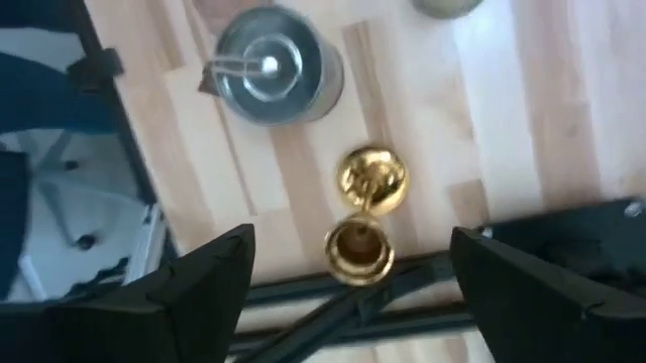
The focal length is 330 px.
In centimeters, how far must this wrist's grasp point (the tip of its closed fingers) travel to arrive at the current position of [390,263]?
4.9

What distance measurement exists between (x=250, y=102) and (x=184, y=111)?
0.458 ft

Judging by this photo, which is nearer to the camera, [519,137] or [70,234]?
[519,137]

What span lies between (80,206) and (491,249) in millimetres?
1595

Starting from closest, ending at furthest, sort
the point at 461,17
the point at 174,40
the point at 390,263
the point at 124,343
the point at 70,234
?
the point at 124,343, the point at 390,263, the point at 461,17, the point at 174,40, the point at 70,234

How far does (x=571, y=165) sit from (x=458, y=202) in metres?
0.094

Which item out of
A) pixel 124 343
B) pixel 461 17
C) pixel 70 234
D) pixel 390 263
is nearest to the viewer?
pixel 124 343

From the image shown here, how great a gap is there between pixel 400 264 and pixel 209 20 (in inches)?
11.17

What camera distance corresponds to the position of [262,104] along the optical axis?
0.699ft

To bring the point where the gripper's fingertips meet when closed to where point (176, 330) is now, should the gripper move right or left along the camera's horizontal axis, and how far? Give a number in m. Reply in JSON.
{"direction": "left", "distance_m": 0.038}

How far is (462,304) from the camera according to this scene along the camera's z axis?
0.996 feet

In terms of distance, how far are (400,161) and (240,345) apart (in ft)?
0.730

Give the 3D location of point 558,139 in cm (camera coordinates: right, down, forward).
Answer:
(19.4, -3.5, 26.7)

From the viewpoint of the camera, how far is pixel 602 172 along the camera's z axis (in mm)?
266

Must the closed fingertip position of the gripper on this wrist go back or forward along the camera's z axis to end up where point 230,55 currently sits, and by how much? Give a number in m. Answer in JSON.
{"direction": "forward", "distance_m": 0.102}

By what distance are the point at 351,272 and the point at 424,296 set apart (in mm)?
187

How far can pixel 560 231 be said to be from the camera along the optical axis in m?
0.259

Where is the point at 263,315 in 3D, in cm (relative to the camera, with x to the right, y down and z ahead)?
(-6.3, 14.0, 34.2)

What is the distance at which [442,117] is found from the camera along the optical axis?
0.279m

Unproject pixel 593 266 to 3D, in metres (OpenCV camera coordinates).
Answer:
(0.185, 0.058, 0.222)

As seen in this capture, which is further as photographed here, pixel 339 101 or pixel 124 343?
pixel 339 101

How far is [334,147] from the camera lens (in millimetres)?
301

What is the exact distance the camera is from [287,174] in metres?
0.315

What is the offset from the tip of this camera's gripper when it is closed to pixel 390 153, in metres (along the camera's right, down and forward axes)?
(0.048, -0.043, 0.179)

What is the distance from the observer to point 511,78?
263 millimetres

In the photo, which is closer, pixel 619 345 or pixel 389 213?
pixel 619 345

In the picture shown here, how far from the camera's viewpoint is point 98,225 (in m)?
1.308
